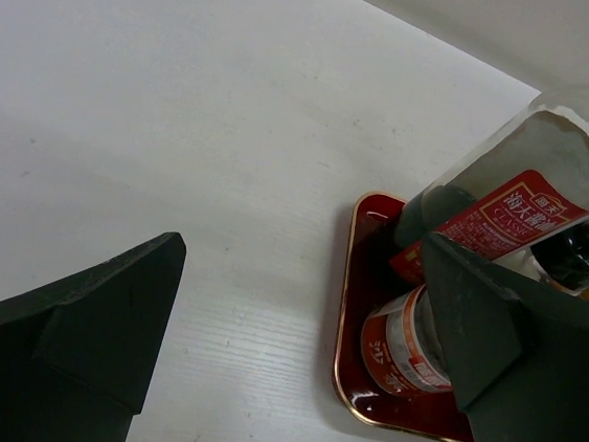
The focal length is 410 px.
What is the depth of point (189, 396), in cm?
22.5
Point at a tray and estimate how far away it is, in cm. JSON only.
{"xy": [431, 416], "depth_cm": 27.1}
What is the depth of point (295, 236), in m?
0.301
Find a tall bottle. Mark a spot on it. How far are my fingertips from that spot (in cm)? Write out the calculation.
Where the fingertips would meet: at (300, 242), depth: about 14.9 cm
Tall bottle: at (573, 156), depth: about 18.0 cm
Forward = object depth - fingertip depth = 18.0 - 14.9 = 3.1 cm
Right of the fingertips: about 12.1 cm
Down from the fingertips: about -3.4 cm
Total distance = sqrt(forward^2 + right^2 + down^2) = sqrt(3.1^2 + 12.1^2 + (-3.4)^2) = 12.9 cm
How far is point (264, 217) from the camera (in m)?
0.299
